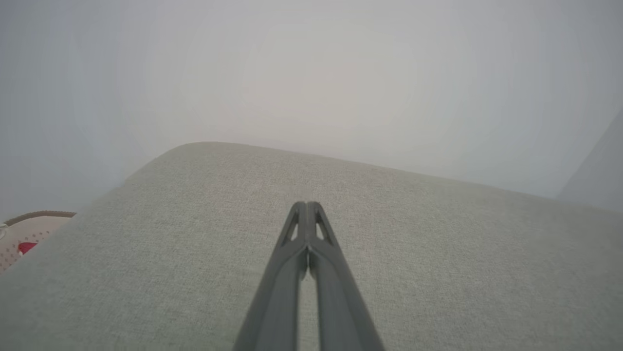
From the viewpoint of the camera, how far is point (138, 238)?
0.794 ft

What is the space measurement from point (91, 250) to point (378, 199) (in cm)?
32.1

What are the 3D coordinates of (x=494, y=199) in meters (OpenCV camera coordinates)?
(0.270, 0.044, 0.342)

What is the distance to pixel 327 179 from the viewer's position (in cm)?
35.1

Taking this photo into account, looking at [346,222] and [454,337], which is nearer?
[454,337]

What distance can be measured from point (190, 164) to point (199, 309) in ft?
0.79

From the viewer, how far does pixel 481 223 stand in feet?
0.96

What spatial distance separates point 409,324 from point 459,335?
41 millimetres

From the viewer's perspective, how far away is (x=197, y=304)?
0.617 feet

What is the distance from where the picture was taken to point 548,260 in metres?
0.25

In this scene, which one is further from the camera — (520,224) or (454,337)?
(520,224)

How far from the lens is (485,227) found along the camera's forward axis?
28.6 cm

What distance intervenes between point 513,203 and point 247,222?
1.216 feet

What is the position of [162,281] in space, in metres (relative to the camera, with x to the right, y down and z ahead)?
(-0.127, 0.097, 0.202)

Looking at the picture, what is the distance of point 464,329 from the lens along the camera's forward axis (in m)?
0.19

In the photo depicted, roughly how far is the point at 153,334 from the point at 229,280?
6.3cm

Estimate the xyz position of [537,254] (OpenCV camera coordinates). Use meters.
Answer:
(0.255, 0.096, 0.256)

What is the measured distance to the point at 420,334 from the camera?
0.19 m

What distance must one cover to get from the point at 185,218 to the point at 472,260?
315mm

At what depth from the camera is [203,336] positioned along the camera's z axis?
0.17 meters

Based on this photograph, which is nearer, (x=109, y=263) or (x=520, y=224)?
(x=109, y=263)
